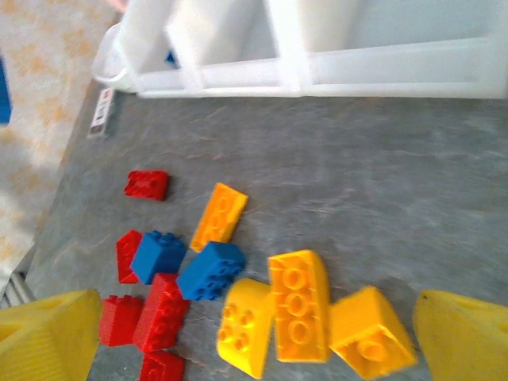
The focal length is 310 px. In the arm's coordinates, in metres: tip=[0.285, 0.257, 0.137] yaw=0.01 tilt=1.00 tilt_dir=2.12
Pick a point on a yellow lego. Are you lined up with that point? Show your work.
Yellow lego: pixel (300, 291)
Where the gripper would land, going straight down: (375, 302)
Offset right in the picture ≈ -0.048 m
Offset up in the picture ≈ 0.007 m
Picture right, in the arm's axes = (cos(yaw), sin(yaw)) = (cos(0.01), sin(0.01)) = (1.000, 0.010)
Picture up, in the arm's axes = (-sin(yaw), cos(yaw)) = (-0.010, 1.000)
Move = offset right × picture right + offset up × picture up = -0.048 × (1.000, 0.010) + 0.007 × (-0.010, 1.000) = (-0.048, 0.007) m
Goal = tip + move = (0.285, 0.257) + (-0.048, 0.007) = (0.237, 0.264) m
Distance to move = √((-0.048)² + 0.007²) = 0.049 m
Lined up (within 0.02 m)? 0.049 ≥ 0.02, so no
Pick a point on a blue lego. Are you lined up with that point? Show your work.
Blue lego: pixel (210, 273)
Where the gripper would land, going straight down: (375, 302)
Offset right in the picture ≈ -0.118 m
Offset up in the picture ≈ 0.022 m
Picture right, in the arm's axes = (cos(yaw), sin(yaw)) = (cos(0.01), sin(0.01)) = (1.000, 0.010)
Picture up, in the arm's axes = (-sin(yaw), cos(yaw)) = (-0.010, 1.000)
Move = offset right × picture right + offset up × picture up = -0.118 × (1.000, 0.010) + 0.022 × (-0.010, 1.000) = (-0.118, 0.021) m
Goal = tip + move = (0.285, 0.257) + (-0.118, 0.021) = (0.167, 0.278) m
Distance to move = √((-0.118)² + 0.021²) = 0.120 m
Lined up (within 0.02 m)? 0.120 ≥ 0.02, so no
